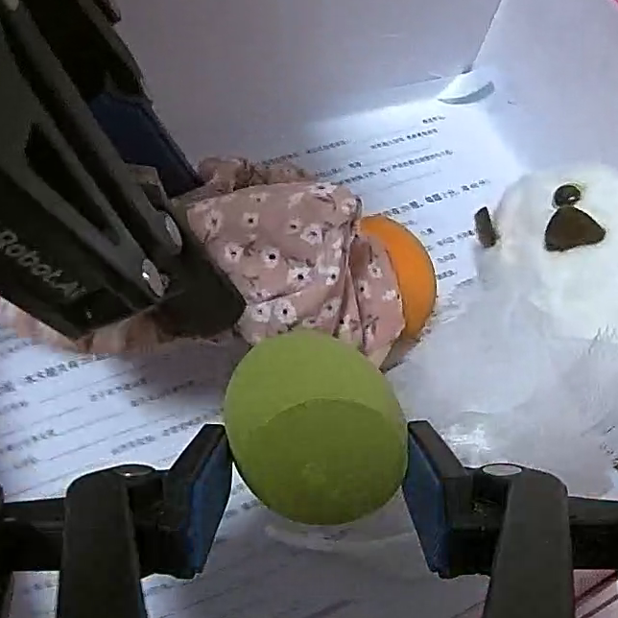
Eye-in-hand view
How broad is the green egg-shaped sponge? -> Around 3.4 cm
The green egg-shaped sponge — depth? -> Around 13.6 cm
